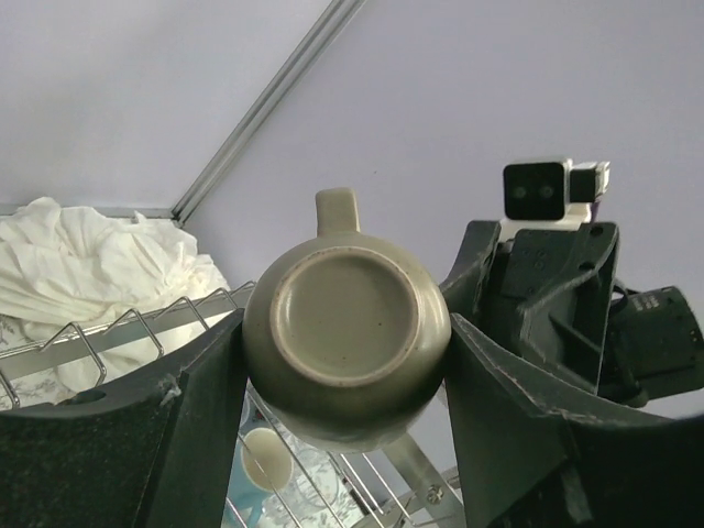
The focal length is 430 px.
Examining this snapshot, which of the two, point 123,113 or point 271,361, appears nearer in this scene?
point 271,361

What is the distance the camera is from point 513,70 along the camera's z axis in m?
0.632

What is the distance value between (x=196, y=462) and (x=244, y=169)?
846 millimetres

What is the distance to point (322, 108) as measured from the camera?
78.5 centimetres

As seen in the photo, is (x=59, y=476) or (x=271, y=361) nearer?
(x=59, y=476)

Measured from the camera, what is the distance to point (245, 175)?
0.878 metres

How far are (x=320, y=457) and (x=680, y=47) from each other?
0.806 m

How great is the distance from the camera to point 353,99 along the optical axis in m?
0.756

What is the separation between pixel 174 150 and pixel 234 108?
13.7cm

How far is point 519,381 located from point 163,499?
7.3cm

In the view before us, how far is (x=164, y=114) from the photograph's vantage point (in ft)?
2.315

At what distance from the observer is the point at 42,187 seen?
671mm

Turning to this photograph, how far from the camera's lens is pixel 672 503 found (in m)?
0.044

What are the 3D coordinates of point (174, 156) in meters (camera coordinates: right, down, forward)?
(-0.341, -0.214, 0.802)

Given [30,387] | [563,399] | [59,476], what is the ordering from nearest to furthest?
[59,476]
[563,399]
[30,387]

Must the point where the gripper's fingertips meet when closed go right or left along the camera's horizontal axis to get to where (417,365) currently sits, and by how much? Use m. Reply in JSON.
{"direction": "right", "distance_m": 0.020}

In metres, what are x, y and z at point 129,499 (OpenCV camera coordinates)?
(-0.037, 0.037, 0.069)

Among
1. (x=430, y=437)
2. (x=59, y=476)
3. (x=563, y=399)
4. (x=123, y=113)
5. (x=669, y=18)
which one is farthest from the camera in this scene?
(x=430, y=437)

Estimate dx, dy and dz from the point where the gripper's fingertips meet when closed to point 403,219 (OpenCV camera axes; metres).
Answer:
(0.086, -0.105, 0.584)

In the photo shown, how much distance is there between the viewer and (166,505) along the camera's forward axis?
3.15 inches

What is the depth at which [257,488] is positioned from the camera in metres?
0.529

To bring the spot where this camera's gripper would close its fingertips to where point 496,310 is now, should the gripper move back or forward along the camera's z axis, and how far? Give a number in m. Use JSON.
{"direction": "forward", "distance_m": 0.117}

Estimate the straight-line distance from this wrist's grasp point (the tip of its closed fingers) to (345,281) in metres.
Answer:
0.034

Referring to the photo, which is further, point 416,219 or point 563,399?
point 416,219

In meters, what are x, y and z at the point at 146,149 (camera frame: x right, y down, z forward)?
(-0.365, -0.212, 0.745)

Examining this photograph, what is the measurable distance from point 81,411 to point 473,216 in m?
0.665

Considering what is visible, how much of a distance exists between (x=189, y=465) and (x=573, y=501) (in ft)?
0.240
